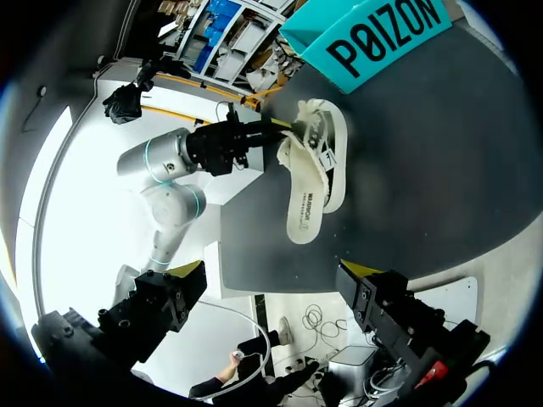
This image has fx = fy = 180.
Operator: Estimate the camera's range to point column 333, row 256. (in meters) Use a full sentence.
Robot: The camera sees point column 333, row 256 at a depth of 0.328 meters.
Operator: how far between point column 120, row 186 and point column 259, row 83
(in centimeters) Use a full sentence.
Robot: Point column 120, row 186 and point column 259, row 83 sit about 250.2 centimeters from each other.
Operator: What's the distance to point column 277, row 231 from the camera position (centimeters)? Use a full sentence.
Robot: Along the camera's viewing axis, point column 277, row 231 is 48.6 centimeters out.
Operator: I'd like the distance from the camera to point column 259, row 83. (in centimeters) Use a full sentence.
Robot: Point column 259, row 83 is at a depth of 216.5 centimeters.
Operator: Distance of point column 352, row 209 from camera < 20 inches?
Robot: yes
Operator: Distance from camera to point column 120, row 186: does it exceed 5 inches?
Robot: yes
